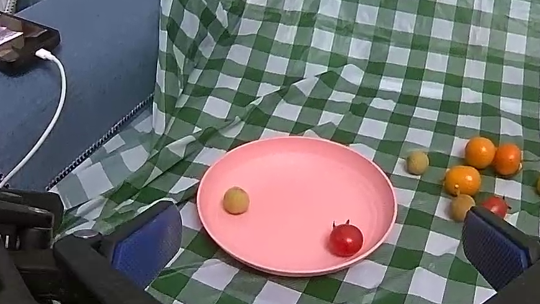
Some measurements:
| object width the pink plate seen at (x=301, y=183) | 195 mm. |
| nearer to lens (the red cherry tomato seen at (x=346, y=237) / the pink plate seen at (x=301, y=183)) | The red cherry tomato. |
